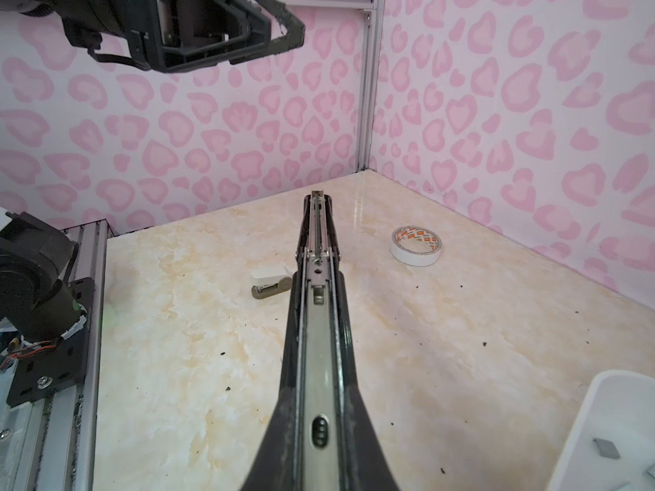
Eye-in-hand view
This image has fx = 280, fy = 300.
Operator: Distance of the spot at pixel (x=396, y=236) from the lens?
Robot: 543 millimetres
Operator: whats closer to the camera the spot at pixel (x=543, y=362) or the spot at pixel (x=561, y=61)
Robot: the spot at pixel (x=543, y=362)
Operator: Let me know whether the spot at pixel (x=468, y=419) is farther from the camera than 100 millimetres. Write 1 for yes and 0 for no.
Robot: 1
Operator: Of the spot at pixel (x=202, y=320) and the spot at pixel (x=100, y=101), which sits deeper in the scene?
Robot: the spot at pixel (x=100, y=101)
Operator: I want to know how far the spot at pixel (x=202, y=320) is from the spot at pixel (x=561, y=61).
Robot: 684 millimetres
